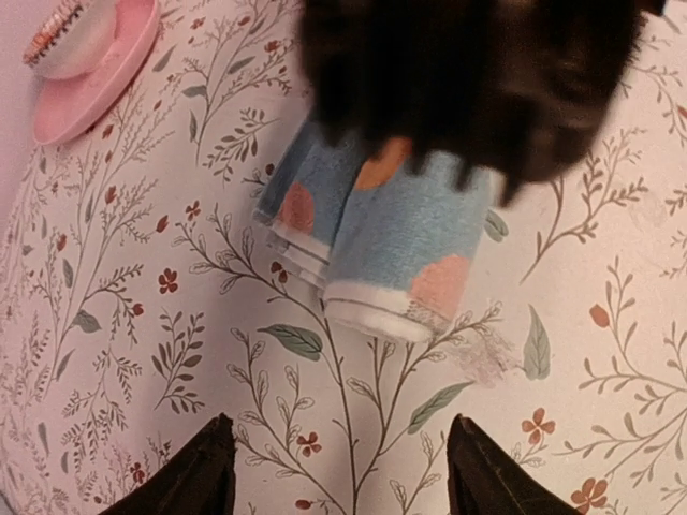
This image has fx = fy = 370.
<question>Give the depth of point (331,212) relative to the camera.</question>
<answer>about 15.8 centimetres</answer>
<question>Estimate depth: point (173,271).</question>
<answer>about 20.4 centimetres</answer>
<question>In the actual world, point (173,271) is how far from point (427,318)?</question>
<answer>about 15.9 centimetres</answer>
